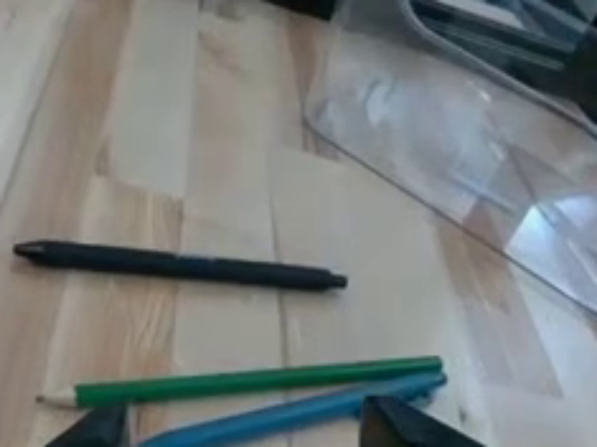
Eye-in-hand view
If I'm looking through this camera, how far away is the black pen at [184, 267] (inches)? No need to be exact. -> 13 in
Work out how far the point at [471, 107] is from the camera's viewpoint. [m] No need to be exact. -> 0.45 m
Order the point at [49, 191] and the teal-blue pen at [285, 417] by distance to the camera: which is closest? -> the teal-blue pen at [285, 417]
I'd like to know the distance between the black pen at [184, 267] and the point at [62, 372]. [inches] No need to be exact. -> 3 in
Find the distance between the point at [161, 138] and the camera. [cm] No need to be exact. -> 43 cm
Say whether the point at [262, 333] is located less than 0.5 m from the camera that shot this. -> yes
